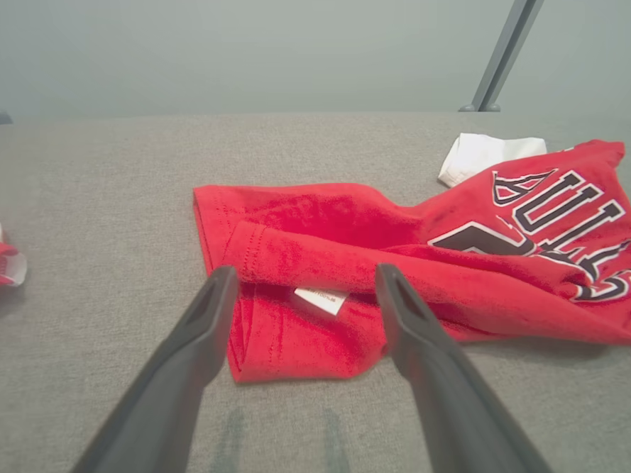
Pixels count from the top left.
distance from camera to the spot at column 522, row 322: 18.3 cm
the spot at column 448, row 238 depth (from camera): 21.5 cm
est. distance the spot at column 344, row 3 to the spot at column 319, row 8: 4.5 cm
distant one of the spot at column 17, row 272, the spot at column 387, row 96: The spot at column 387, row 96
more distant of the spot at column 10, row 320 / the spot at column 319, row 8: The spot at column 319, row 8
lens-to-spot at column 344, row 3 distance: 60.6 cm
